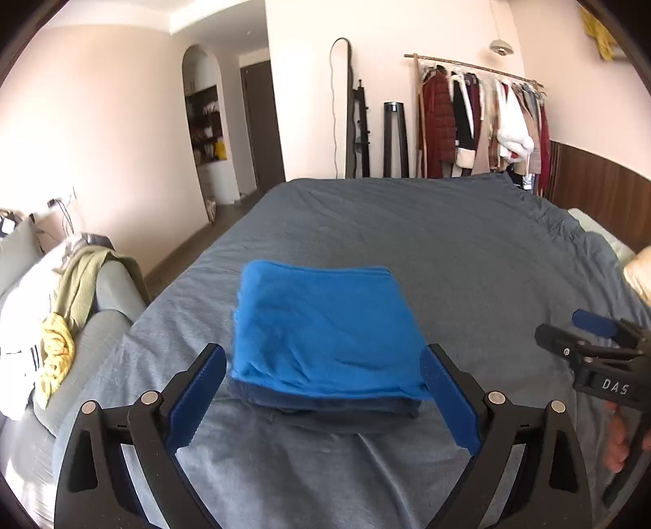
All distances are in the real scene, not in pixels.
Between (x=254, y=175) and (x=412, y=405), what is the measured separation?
3.539 m

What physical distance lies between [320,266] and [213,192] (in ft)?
10.212

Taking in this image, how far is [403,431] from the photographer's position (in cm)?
27.3

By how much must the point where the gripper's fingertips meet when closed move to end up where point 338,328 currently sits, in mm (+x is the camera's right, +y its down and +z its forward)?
(17, 24, 152)

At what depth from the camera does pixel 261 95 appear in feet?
8.476

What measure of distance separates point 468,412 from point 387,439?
0.869 ft

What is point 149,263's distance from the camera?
5.429 feet

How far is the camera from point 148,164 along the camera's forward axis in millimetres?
1476

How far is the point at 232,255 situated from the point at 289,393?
1.819 feet

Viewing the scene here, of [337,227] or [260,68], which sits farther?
[260,68]

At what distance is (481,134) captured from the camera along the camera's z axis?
108.9cm

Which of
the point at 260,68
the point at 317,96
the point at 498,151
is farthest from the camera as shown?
the point at 260,68

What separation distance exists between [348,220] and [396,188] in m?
0.462

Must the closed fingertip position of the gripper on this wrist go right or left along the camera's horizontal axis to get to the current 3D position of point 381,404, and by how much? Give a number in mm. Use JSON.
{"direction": "right", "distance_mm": 67}

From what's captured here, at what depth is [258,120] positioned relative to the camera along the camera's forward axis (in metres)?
2.803

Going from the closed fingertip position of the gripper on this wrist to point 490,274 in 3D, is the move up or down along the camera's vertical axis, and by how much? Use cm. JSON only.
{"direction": "up", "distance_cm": 4.3}

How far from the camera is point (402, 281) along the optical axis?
54.3 centimetres

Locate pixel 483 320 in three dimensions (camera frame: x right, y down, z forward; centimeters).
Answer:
(30.9, 8.3, 41.2)

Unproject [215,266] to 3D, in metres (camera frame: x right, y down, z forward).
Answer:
(-0.315, -0.032, 0.684)

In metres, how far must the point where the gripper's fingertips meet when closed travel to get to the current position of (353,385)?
0.133

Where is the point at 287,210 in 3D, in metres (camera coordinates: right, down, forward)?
(-0.146, -0.272, 1.002)

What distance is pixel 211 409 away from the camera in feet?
1.007

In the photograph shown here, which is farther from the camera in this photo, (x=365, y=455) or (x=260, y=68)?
(x=260, y=68)

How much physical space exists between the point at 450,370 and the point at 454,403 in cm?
1.4

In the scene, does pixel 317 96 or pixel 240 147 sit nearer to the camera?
pixel 317 96

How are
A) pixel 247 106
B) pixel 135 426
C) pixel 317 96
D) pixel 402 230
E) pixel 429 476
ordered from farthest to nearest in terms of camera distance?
pixel 247 106
pixel 317 96
pixel 402 230
pixel 429 476
pixel 135 426

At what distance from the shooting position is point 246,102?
269.6cm
